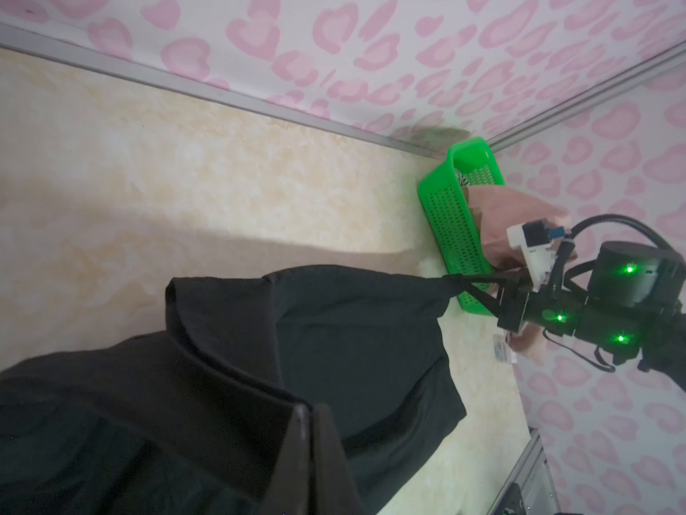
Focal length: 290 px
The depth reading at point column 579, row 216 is 76.0 cm.
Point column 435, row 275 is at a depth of 64.0 cm.
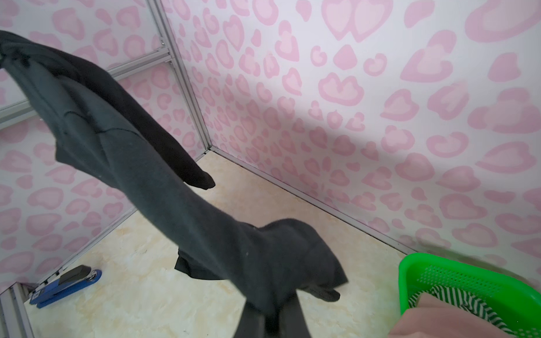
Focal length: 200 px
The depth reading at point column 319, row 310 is 47.8 cm.
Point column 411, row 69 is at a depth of 33.5 cm.
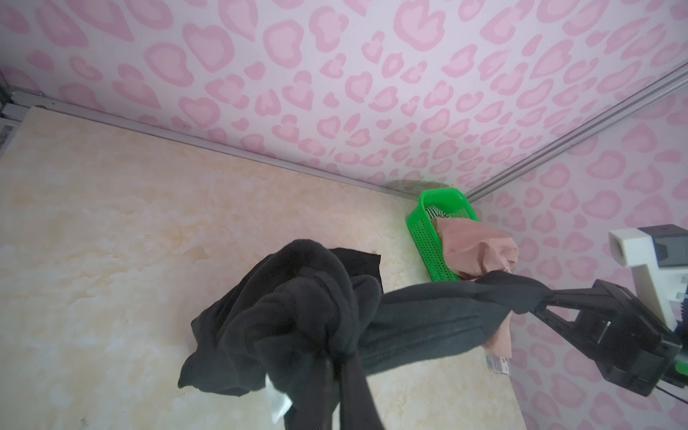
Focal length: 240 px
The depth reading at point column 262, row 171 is 56.3 cm.
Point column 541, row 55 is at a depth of 47.7 cm.
